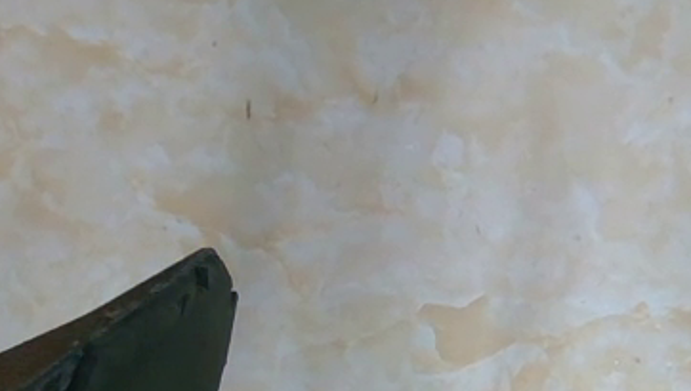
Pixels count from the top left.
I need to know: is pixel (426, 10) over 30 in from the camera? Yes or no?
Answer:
No
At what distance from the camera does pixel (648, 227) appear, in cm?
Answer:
35.9 cm
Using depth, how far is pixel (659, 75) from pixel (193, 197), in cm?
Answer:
21.8 cm
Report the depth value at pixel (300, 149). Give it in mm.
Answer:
368 mm
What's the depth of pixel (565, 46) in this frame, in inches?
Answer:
14.7 in
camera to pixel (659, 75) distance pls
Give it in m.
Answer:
0.370 m
